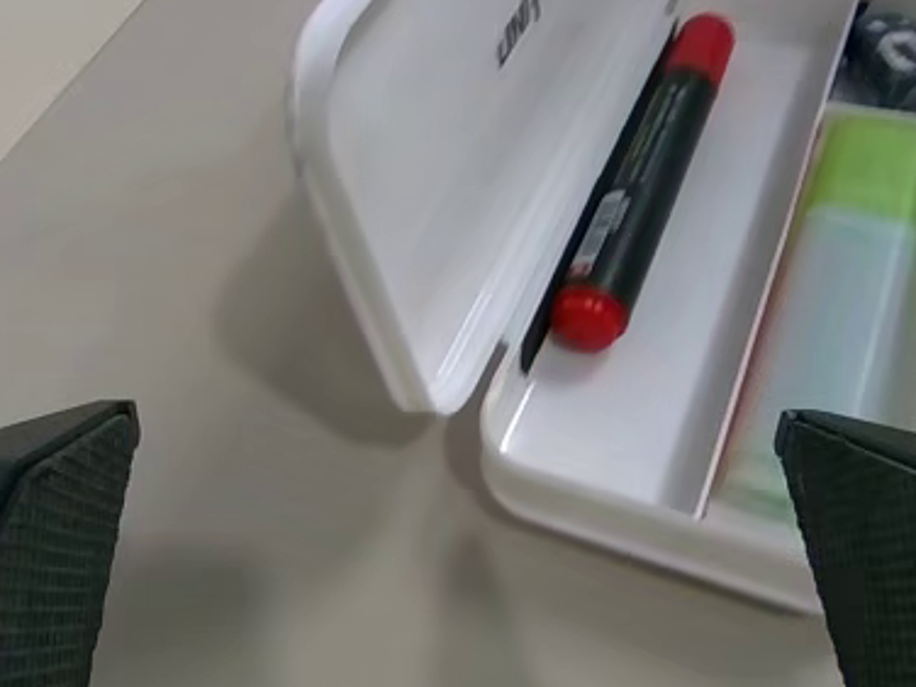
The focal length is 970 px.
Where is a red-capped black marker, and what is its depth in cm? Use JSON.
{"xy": [610, 261], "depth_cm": 21.2}
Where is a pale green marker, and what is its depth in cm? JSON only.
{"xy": [839, 305], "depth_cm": 20.0}
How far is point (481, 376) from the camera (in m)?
0.210
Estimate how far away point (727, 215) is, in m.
0.233
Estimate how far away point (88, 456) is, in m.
0.090
